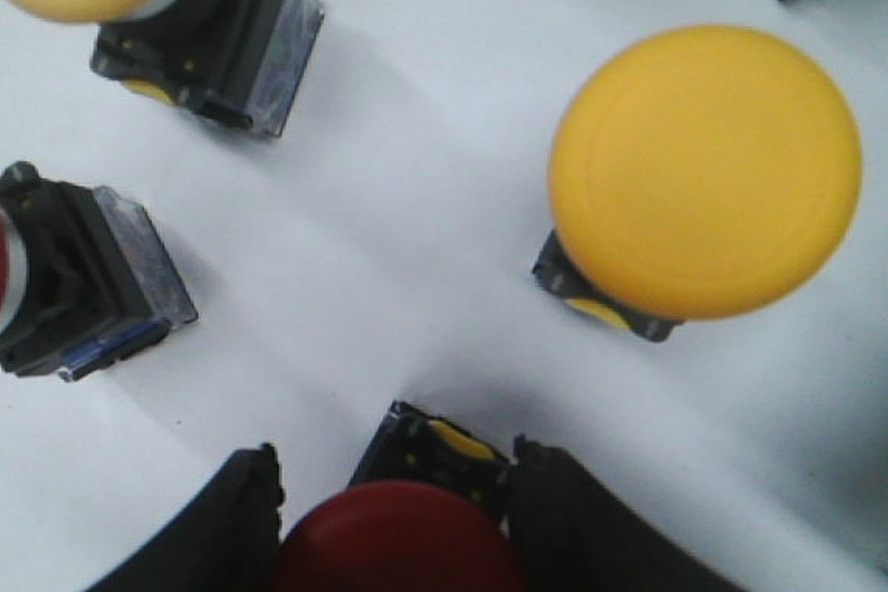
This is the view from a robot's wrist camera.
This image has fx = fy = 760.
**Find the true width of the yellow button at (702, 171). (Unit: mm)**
38 millimetres

